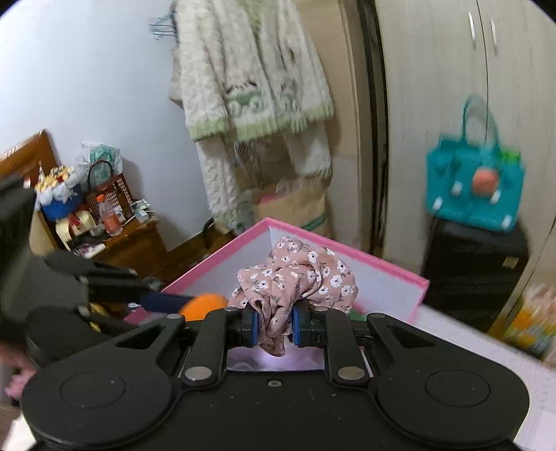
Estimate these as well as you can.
Q1. Depth check: which is nearer the camera, the point at x=344, y=56 or the pink floral fabric scrunchie near x=299, y=277?
A1. The pink floral fabric scrunchie near x=299, y=277, I think.

Q2. How far is it from the point at x=344, y=56 over to the pink floral fabric scrunchie near x=299, y=277?
A2. Around 103.3 cm.

Q3. The point at x=414, y=116 and the point at x=305, y=76: which is further from the camera?
A3. The point at x=305, y=76 is the farther one.

Q4. Is the point at x=309, y=262 in front of the point at x=345, y=66, as seen from the camera?
A4. yes

Q5. What is the depth value of the point at x=376, y=441?
A5. The depth is 3.6 cm.

Q6. What depth does the camera see the point at x=294, y=52 at?
A6. I'd estimate 75.9 cm.

